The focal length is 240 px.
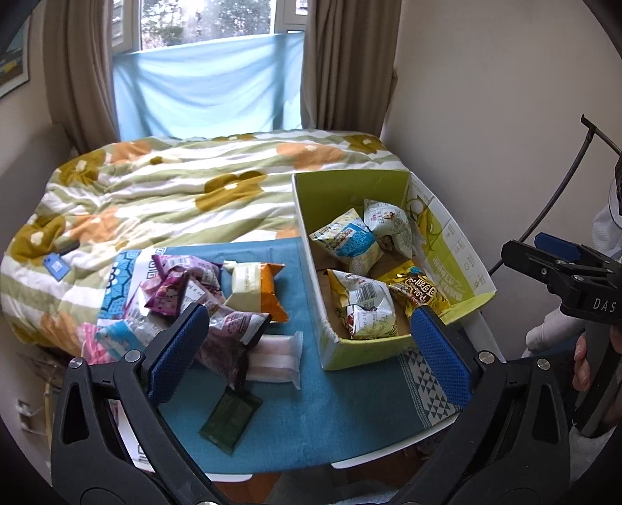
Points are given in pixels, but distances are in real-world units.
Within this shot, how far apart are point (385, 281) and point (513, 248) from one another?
0.211 meters

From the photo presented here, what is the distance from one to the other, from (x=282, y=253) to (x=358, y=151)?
851 millimetres

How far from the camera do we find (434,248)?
38.3 centimetres

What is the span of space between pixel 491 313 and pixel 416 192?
0.617 meters

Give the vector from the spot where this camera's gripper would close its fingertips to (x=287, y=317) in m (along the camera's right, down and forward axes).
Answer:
(-0.033, 0.079, 0.198)

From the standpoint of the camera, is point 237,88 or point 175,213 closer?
point 175,213

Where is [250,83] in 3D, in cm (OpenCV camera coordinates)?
(-34.9, -90.7, 116.0)

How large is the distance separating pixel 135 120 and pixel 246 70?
0.759m

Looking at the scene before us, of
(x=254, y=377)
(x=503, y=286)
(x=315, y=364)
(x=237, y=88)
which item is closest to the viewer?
(x=254, y=377)

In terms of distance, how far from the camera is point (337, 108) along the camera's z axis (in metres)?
1.246

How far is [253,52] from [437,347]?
1504mm

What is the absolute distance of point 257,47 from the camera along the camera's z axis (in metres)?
1.017

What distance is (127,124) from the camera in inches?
41.54

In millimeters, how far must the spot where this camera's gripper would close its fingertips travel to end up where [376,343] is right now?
128

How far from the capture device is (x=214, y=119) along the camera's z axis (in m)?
1.239

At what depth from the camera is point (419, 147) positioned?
40.25 inches

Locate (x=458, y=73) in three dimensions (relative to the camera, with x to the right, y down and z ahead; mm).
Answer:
(595, -658, 646)

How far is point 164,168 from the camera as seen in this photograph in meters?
0.871

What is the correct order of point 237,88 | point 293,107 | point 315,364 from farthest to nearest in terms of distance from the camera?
point 293,107 → point 237,88 → point 315,364

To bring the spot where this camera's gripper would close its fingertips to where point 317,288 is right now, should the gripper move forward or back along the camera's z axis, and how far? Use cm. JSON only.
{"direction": "forward", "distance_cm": 11.9}

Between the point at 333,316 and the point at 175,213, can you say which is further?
the point at 175,213

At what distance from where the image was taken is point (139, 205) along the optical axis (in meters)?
0.757

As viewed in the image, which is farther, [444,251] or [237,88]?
[237,88]

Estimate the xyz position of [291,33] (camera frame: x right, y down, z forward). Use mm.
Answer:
(-106, -1172, 998)

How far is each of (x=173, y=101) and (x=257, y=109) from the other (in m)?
0.531

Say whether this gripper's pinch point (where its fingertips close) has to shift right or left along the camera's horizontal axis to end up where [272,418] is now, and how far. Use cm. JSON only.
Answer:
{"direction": "left", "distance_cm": 4.8}

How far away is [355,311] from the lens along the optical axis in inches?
10.86
